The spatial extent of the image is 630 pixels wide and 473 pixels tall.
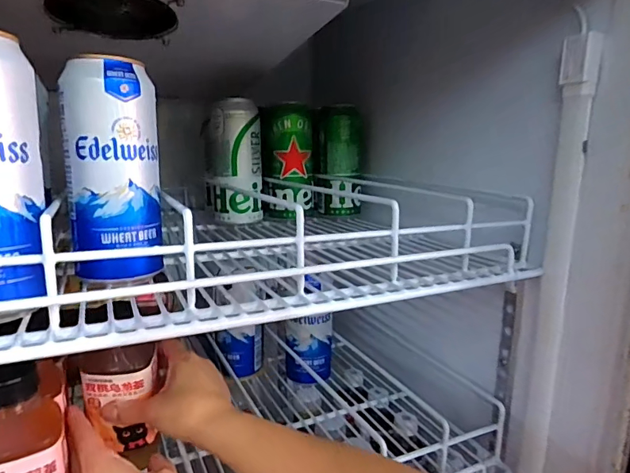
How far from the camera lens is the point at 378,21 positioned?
2.097 ft

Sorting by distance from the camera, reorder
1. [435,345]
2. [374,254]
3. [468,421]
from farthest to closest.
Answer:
[435,345] → [468,421] → [374,254]

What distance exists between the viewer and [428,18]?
0.563 metres

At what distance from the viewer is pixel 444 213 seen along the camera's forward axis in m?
0.534

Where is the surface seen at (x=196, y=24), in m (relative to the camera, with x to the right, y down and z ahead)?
(-0.165, -0.295, 0.612)

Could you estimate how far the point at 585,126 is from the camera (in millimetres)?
377

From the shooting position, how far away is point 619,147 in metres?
0.357

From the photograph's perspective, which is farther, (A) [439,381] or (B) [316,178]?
(B) [316,178]

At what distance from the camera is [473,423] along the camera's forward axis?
525 millimetres

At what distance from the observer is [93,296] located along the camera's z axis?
0.271 metres

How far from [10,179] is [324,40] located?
59.2 centimetres

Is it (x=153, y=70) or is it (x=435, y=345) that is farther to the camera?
(x=153, y=70)

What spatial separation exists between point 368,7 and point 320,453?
0.598 m

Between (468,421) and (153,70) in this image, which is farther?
(153,70)

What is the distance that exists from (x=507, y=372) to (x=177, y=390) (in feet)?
1.130

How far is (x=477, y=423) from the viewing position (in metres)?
0.519

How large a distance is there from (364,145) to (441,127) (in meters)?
0.169

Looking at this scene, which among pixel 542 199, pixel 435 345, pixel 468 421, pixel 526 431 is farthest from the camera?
pixel 435 345

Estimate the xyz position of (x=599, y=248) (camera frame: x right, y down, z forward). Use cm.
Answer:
(24.7, 1.1, 38.2)

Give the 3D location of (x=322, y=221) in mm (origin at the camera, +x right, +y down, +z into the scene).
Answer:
(12, -24, 676)

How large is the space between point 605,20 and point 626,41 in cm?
2.5

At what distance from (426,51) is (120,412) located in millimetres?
546

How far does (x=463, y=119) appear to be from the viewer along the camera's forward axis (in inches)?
21.15
